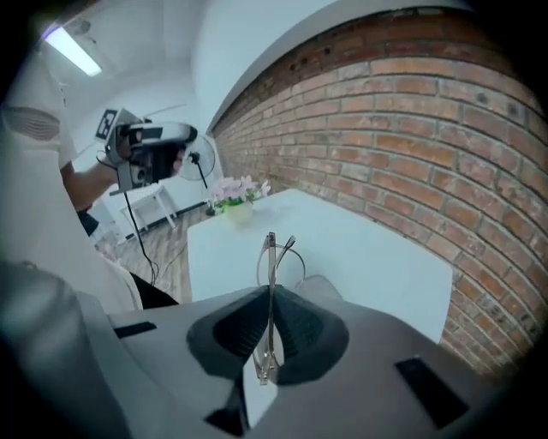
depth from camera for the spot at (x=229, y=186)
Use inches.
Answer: roughly 16.0 inches
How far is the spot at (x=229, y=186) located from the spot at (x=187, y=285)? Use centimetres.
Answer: roughly 121.4 centimetres
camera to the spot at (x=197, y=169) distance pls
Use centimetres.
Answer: roughly 189.9 centimetres
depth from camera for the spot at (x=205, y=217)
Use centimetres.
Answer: roughly 205.3 centimetres
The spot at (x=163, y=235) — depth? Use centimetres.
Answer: roughly 181.3 centimetres
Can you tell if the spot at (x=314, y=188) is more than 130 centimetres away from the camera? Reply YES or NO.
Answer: NO
